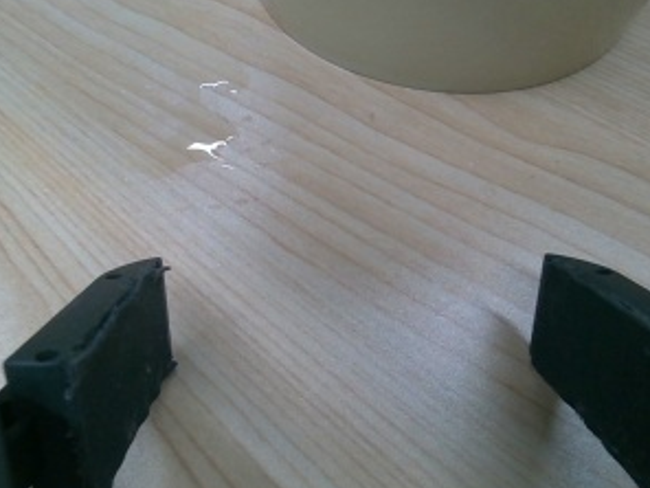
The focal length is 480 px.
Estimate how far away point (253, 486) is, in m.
0.090
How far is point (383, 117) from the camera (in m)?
0.136
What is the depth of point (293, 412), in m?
0.097
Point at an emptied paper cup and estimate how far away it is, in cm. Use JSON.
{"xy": [457, 38], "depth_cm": 12.5}
